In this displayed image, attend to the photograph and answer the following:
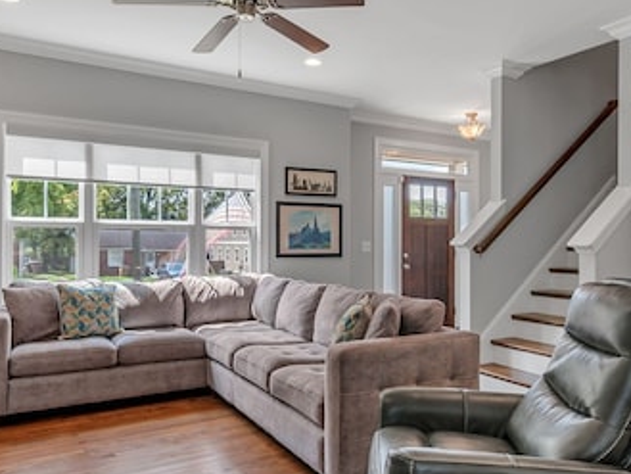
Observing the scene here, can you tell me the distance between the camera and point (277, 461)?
2877 millimetres

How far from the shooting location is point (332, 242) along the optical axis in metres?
5.67

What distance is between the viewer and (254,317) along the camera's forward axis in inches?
189

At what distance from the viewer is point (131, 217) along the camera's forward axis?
4.77 meters

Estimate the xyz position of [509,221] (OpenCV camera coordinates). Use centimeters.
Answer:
(161, -12, 433)

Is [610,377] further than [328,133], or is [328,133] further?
[328,133]

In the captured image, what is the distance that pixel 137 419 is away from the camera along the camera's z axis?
362cm

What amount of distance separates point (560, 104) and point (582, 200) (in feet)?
2.93

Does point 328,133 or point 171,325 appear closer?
point 171,325

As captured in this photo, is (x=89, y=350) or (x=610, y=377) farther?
(x=89, y=350)

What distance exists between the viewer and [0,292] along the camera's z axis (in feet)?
13.8

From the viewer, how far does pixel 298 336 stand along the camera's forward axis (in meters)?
3.97

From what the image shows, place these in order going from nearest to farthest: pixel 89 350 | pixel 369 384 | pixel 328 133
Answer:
pixel 369 384
pixel 89 350
pixel 328 133

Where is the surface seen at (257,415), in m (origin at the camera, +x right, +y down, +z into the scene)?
(-0.33, 1.08, 3.25)

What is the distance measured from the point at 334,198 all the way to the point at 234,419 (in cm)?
277

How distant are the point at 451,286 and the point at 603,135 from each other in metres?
2.82

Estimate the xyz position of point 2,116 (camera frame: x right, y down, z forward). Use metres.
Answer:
(-2.33, -0.90, 4.25)

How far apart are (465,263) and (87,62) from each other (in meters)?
3.47

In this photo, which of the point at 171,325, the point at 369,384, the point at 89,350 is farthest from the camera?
the point at 171,325

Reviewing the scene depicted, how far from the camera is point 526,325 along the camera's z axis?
4.22 metres

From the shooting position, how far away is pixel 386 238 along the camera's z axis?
6.49 metres

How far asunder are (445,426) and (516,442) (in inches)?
10.3

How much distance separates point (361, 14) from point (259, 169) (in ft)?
6.98
